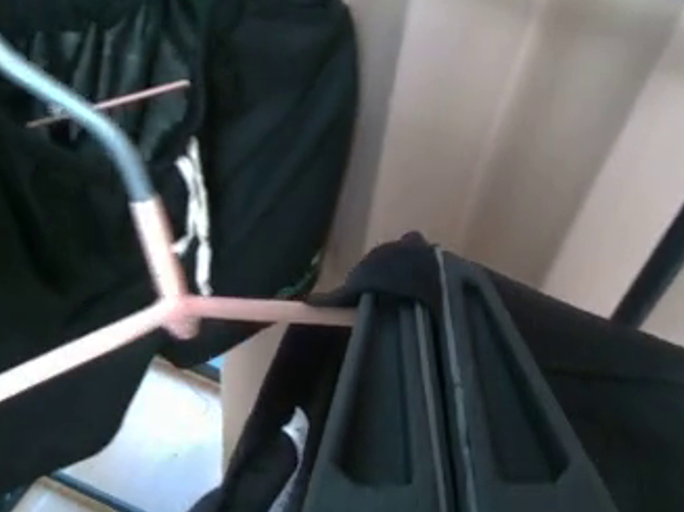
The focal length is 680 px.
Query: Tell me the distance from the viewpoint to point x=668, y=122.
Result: 58.7 cm or so.
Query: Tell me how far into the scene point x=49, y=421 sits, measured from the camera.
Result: About 71.4 cm from the camera.
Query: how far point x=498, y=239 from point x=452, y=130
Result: It comes to 14.7 cm.
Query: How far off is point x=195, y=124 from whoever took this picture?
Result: I'd estimate 54.5 cm.
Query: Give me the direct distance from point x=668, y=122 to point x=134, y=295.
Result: The distance is about 50.7 cm.
